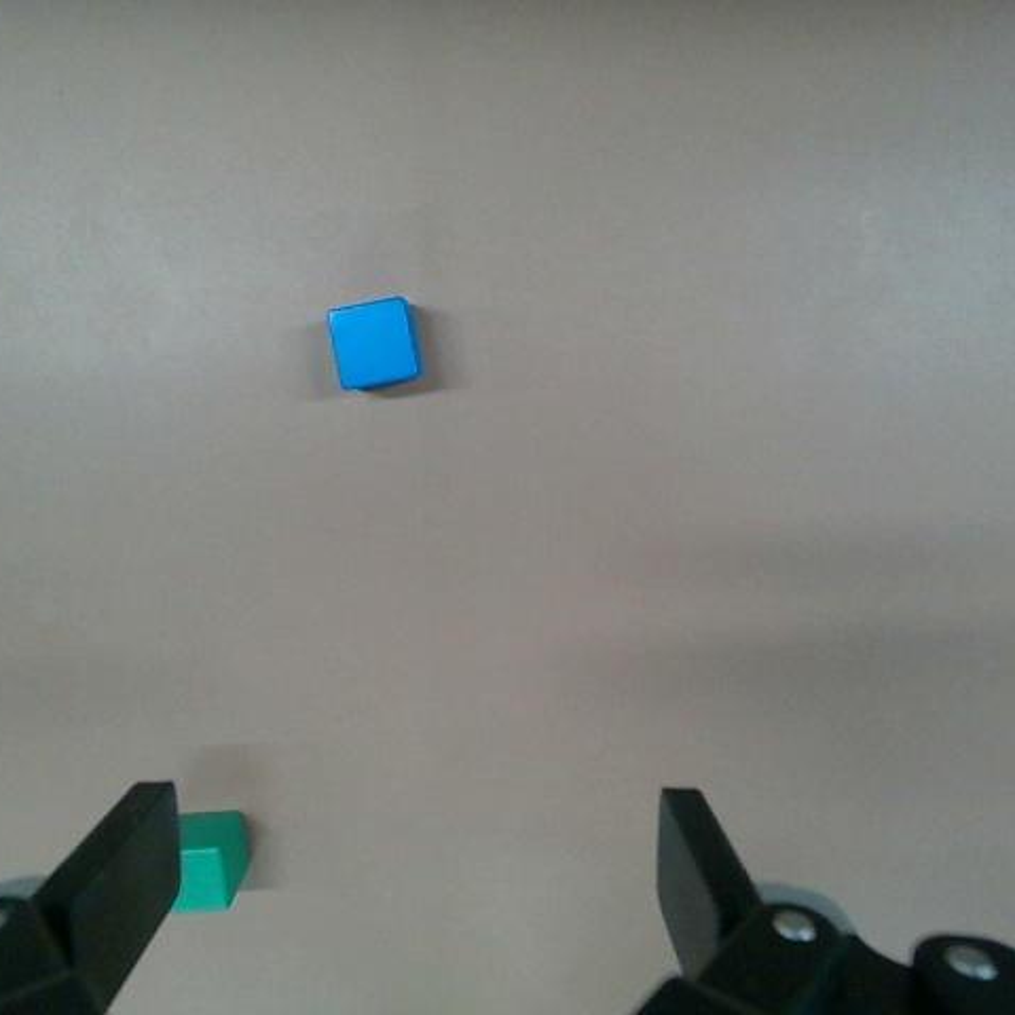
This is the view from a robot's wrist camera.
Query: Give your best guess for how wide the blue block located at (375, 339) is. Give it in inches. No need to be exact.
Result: In reality, the blue block located at (375, 339) is 2 inches wide.
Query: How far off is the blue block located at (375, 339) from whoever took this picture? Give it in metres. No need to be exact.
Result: The blue block located at (375, 339) sits 0.50 metres from the camera.
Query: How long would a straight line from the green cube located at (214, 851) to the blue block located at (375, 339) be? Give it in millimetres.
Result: Measured in 3D, the distance from the green cube located at (214, 851) to the blue block located at (375, 339) is 368 millimetres.
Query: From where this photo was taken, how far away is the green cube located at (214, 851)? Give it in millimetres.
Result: The green cube located at (214, 851) appears at a camera distance of 566 millimetres.
